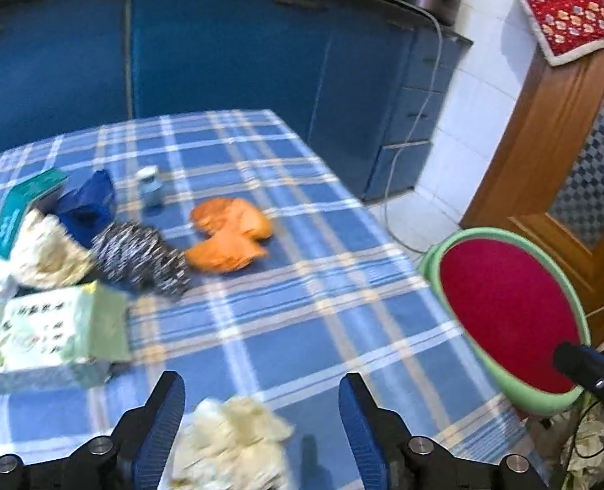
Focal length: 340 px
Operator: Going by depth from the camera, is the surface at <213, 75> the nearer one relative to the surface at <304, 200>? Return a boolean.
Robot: false
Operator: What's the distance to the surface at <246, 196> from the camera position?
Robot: about 31.1 cm
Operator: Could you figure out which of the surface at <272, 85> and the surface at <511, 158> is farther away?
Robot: the surface at <511, 158>
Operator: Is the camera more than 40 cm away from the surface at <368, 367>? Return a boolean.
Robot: false
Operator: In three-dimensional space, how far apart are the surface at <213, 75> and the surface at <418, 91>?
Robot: about 81.9 cm
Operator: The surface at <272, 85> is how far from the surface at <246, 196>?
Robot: about 51.7 cm
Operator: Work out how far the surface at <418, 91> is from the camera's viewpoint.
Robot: about 111.4 cm
